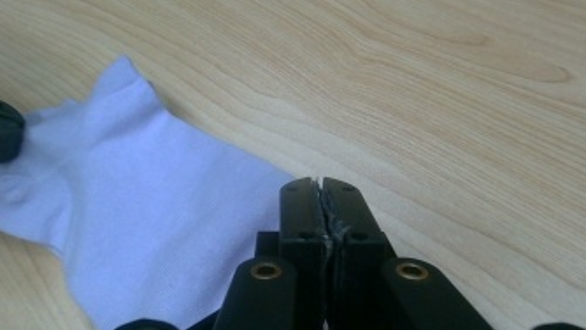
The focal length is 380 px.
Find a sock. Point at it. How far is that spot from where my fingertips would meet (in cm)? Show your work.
Where the fingertips would meet: at (308, 216), depth: about 11.2 cm
Sock: at (141, 197), depth: about 16.9 cm
Forward = object depth - fingertip depth = 16.9 - 11.2 = 5.7 cm
Right of the fingertips: about -6.9 cm
Down from the fingertips: about -0.5 cm
Total distance = sqrt(forward^2 + right^2 + down^2) = sqrt(5.7^2 + (-6.9)^2 + (-0.5)^2) = 9.0 cm
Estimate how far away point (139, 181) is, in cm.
17.1
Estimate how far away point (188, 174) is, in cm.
17.0
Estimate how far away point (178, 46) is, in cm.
22.6
